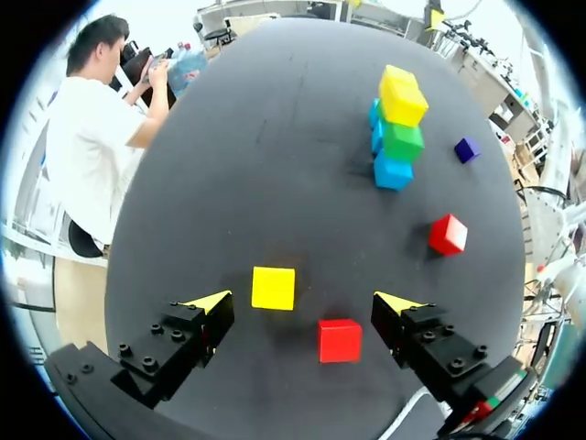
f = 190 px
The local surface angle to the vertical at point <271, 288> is 89°.
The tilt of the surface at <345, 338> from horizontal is 2°.
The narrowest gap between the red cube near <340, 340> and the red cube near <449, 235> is 0.112 metres.
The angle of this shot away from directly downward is 17°.
